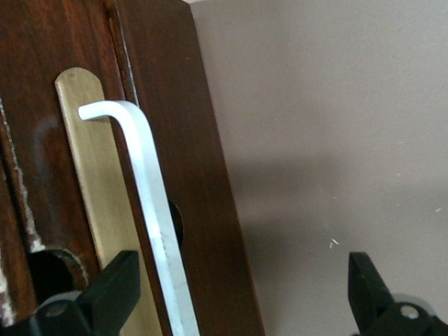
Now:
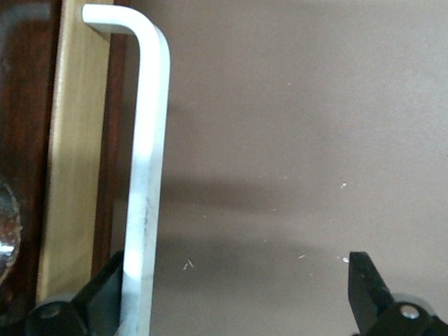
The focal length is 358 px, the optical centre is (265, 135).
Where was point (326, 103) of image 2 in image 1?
[419, 62]
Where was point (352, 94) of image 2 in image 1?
[444, 45]
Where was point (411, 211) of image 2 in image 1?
out of view
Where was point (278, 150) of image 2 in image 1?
[385, 120]
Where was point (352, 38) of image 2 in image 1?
out of view
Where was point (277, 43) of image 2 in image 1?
[353, 21]
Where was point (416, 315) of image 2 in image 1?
on the gripper
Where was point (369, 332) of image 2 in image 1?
on the gripper
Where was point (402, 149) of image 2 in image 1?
out of view
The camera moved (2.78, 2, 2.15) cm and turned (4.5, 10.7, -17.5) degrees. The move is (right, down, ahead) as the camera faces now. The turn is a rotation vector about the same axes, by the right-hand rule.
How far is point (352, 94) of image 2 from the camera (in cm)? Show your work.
Same point in image 1: (444, 45)
Lens distortion: small
Corrected for the turn = (444, 45) rotated by (-4.5, -10.7, 17.5) degrees = (379, 123)
Shift in y = 123 - 94 = 29 px
Pixels from centre = 123 - 135 = -12 px
Depth = (focal length * move down - pixels from centre * move ahead) / shift = (358 * 2 - (-12) * 2.15) / 29 = (716 - (-25.8)) / 29 = 741.8 / 29 = 25.6 cm
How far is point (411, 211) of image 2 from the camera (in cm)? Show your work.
Same point in image 1: out of view, so can't triangulate
Depth: about 25.6 cm
